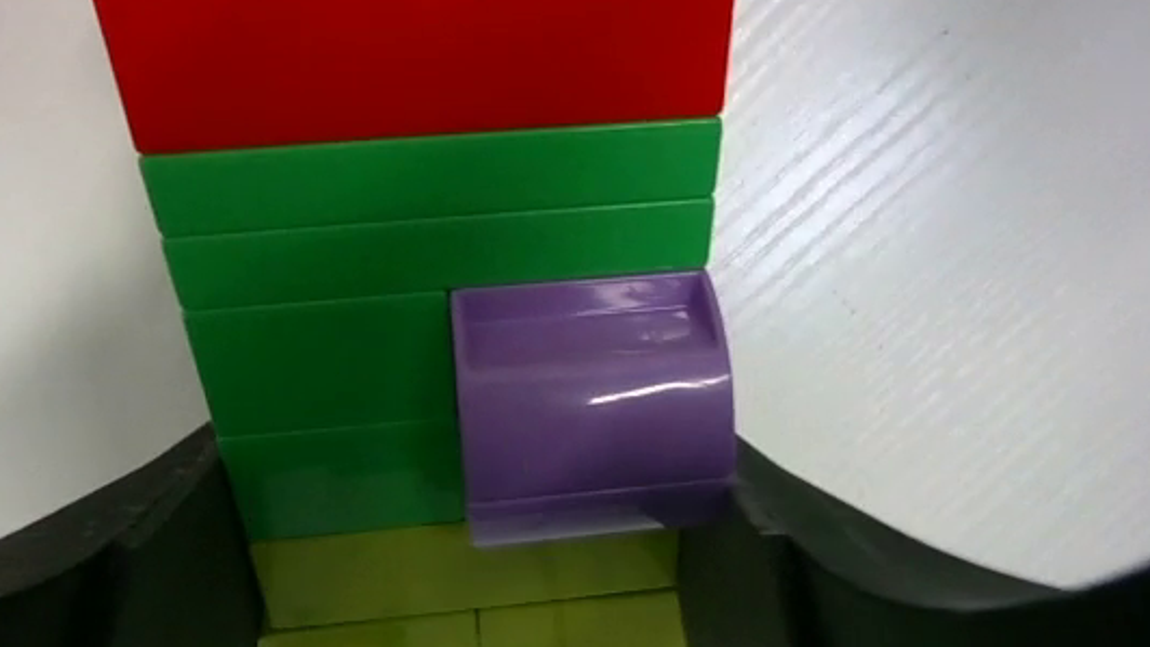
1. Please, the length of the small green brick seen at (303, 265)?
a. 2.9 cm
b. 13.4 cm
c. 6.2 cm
c
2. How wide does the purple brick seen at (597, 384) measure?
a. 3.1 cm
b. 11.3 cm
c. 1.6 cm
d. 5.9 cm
a
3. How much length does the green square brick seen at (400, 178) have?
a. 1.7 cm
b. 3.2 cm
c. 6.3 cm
c
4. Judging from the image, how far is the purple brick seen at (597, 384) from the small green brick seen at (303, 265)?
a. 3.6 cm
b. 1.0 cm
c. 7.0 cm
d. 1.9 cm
a
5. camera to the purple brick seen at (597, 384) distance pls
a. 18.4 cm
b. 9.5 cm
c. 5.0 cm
b
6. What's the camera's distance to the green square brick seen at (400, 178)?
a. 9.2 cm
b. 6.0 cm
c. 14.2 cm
a
